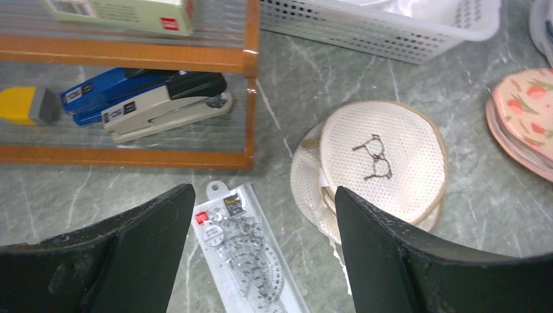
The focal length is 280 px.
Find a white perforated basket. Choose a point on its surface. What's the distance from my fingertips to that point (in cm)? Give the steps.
Where the fingertips would meet: at (264, 191), depth ≈ 14.9 cm
White perforated basket: at (365, 29), depth ≈ 37.2 cm
Ahead = object depth - fingertip depth = 37.2 - 14.9 = 22.3 cm
Right of the fingertips ≈ 12.5 cm
Down from the fingertips ≈ -18.8 cm
Total distance = √(ahead² + right² + down²) = √(22.3² + 12.5² + (-18.8)²) = 31.7 cm
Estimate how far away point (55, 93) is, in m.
0.367
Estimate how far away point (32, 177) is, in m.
0.336
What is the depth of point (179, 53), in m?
0.224
